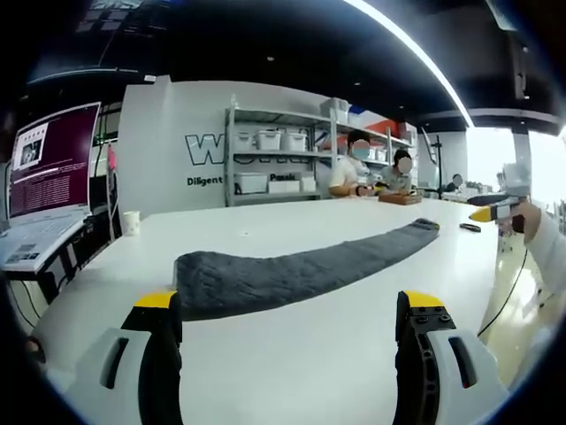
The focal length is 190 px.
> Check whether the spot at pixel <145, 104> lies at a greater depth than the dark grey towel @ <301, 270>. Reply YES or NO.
YES
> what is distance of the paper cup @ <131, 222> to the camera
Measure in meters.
~0.49 m
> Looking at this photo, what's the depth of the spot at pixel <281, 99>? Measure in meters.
~2.81 m
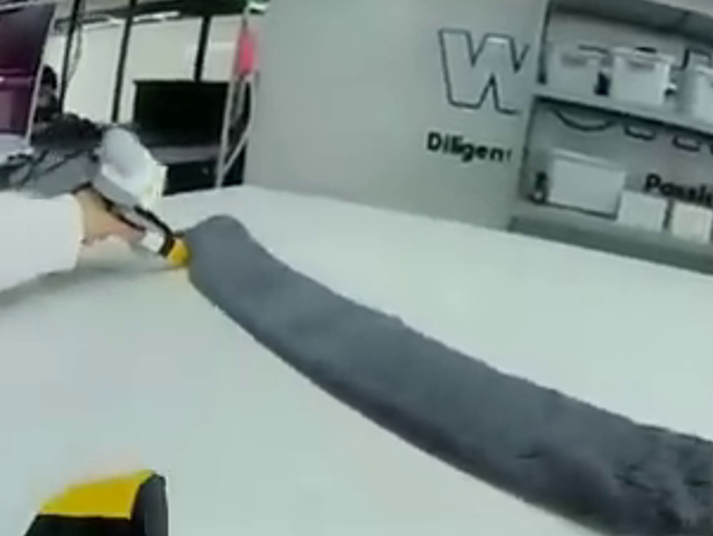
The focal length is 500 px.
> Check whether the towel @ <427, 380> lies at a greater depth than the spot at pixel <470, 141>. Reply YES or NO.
NO
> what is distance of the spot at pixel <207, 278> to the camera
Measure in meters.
~0.57 m
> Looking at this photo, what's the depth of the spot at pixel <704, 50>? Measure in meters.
~2.14 m
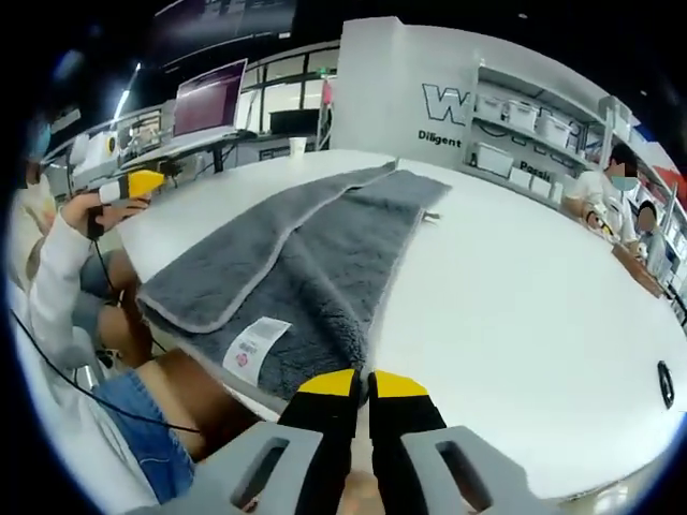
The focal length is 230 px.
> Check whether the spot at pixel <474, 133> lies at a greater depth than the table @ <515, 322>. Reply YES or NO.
YES
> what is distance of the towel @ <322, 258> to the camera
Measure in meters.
~0.24 m
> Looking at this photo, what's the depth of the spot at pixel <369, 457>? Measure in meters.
~0.09 m
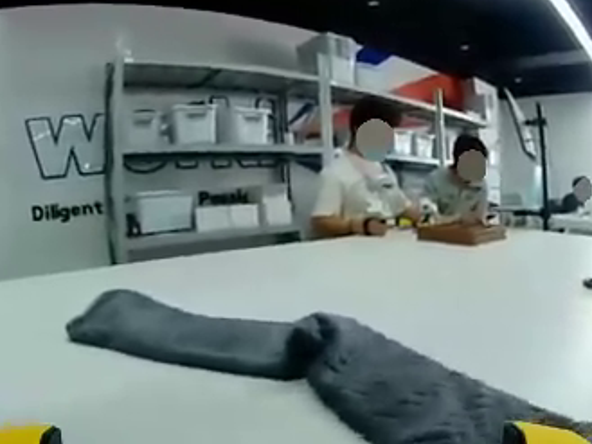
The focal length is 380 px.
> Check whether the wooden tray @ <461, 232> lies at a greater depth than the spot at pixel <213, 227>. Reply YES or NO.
NO
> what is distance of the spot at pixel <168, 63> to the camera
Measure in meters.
~2.17 m
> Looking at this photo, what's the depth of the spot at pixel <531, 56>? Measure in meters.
~4.05 m
